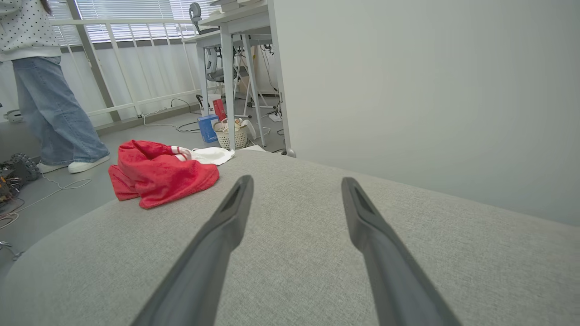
**Question:** Check the photo: how much farther is the surface at (393,87) than the garment at (158,174)?
**Answer:** 0.132 m

**Question:** I'd like to know the distance between the garment at (158,174) and the grey wall at (430,91).
**Answer:** 0.511 m

**Question:** what depth is the grey wall at (430,91) at
**Answer:** 0.430 m

**Question:** Find the distance between the surface at (176,82) and the camera.
**Answer:** 2.591 m

**Question:** What is the true 3D distance from the surface at (145,48) to the surface at (131,40)?
**Answer:** 0.135 m

**Question:** If I'm looking through this camera, how far away is the surface at (99,66)?
**Answer:** 2.043 m

**Question:** Estimate the distance between the camera and the surface at (109,231).
**Answer:** 0.322 m

